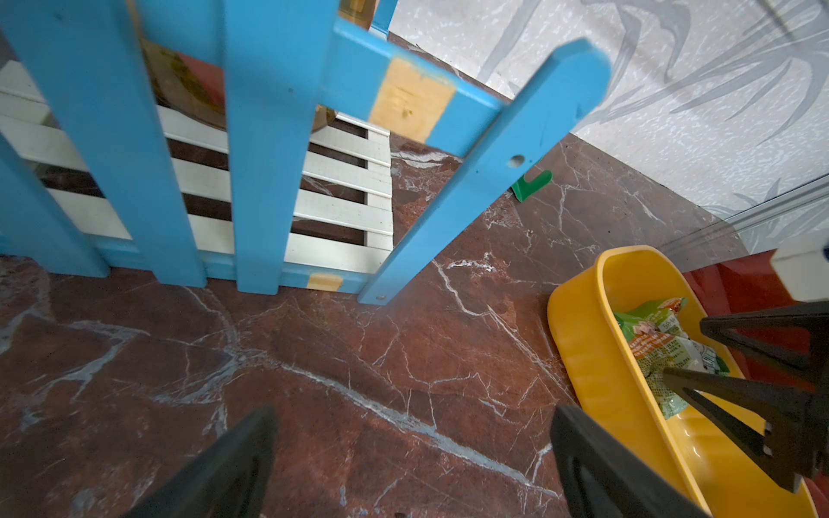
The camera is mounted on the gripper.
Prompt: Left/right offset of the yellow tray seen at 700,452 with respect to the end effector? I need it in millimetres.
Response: right: 279 millimetres

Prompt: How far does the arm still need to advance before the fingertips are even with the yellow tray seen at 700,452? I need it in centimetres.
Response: 10.8 centimetres

